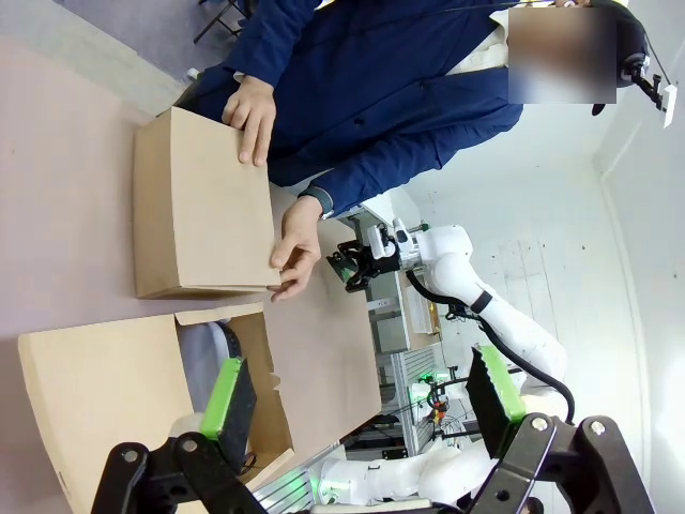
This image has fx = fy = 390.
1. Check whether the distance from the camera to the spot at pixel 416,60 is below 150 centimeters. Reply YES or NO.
YES.
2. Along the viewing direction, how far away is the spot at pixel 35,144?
Looks like 33.7 centimeters.
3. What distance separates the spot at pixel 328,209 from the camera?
Roughly 67.0 centimeters.
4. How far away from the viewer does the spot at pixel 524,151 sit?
It's about 314.2 centimeters away.
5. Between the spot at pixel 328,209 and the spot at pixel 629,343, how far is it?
Just about 349.6 centimeters.
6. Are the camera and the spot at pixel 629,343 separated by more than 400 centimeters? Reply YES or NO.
NO.
